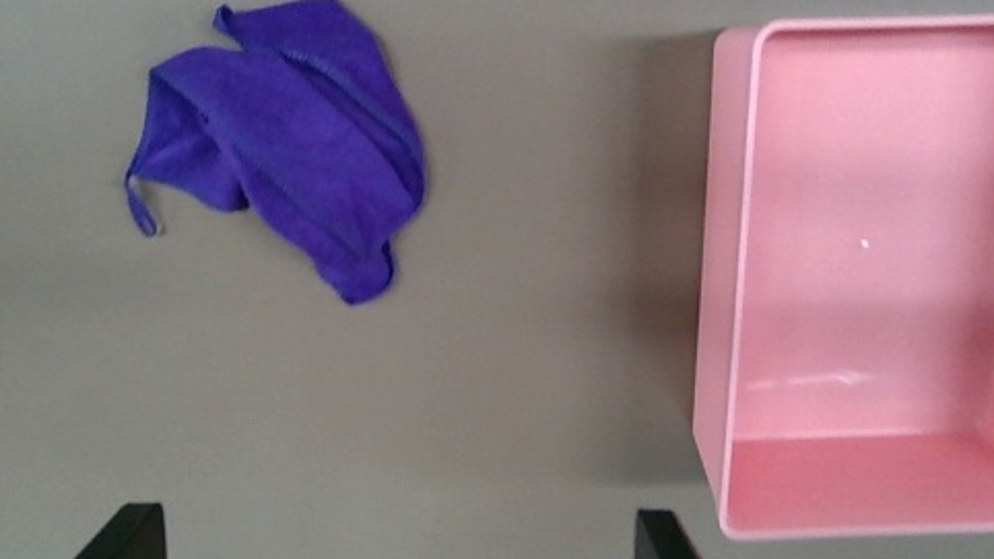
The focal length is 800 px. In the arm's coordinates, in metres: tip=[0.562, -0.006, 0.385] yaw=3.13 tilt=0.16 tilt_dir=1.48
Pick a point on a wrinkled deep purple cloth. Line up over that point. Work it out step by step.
Wrinkled deep purple cloth: pixel (293, 126)
Spot straight below the gripper: (446, 162)
Error right in the picture ≈ -0.093 m
Error up in the picture ≈ 0.032 m
Picture right, in the arm's axes = (cos(yaw), sin(yaw)) = (cos(3.13), sin(3.13)) = (-1.000, 0.012)
Picture up, in the arm's axes = (-sin(yaw), cos(yaw)) = (-0.012, -1.000)
Move = error right × picture right + error up × picture up = -0.093 × (-1.000, 0.012) + 0.032 × (-0.012, -1.000) = (0.093, -0.033) m
Target = tip + move = (0.562, -0.006) + (0.093, -0.033) = (0.655, -0.039) m
Distance to move = √(0.093² + (-0.033)²) = 0.099 m
Already lined up (within 0.02 m)? 0.099 ≥ 0.02, so no
